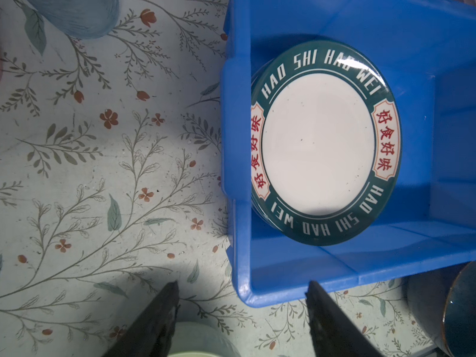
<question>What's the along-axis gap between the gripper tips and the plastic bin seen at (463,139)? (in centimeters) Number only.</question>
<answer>21.3</answer>
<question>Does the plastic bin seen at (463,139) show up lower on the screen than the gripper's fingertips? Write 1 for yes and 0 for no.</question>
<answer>0</answer>
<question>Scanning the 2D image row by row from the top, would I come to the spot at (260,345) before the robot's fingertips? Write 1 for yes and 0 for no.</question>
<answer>0</answer>
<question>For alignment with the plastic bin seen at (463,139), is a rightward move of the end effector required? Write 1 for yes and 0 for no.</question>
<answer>1</answer>
